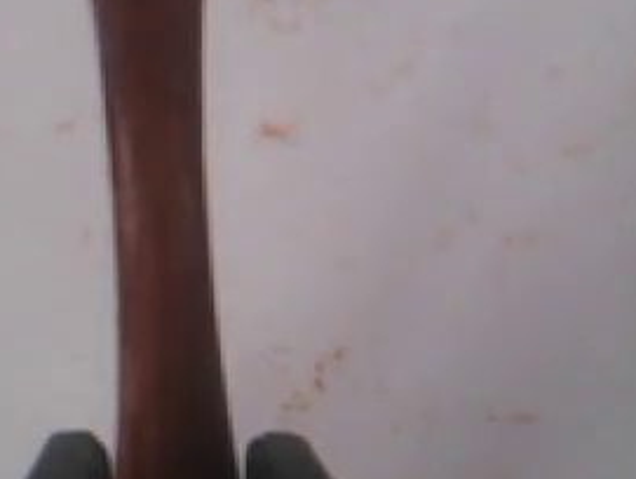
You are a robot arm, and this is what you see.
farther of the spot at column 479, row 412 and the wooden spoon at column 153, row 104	spot at column 479, row 412
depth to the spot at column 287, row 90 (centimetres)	14.9
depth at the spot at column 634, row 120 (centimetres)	15.4
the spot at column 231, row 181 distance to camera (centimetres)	15.0
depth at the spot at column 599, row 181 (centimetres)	15.5
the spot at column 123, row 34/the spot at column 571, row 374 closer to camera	spot at column 123, row 34
